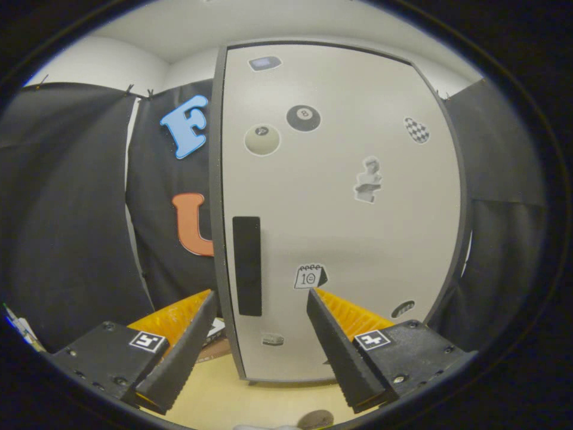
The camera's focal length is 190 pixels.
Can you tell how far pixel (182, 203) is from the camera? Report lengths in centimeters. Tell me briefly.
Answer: The camera is 79.6 cm from pixel (182, 203).
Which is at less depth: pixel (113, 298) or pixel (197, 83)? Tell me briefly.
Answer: Pixel (113, 298) is closest.
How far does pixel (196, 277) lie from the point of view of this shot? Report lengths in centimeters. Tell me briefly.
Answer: Estimated at 82.6 cm.
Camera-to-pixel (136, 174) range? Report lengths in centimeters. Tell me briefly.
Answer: Its depth is about 76.8 cm.
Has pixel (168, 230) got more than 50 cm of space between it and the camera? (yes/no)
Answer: yes
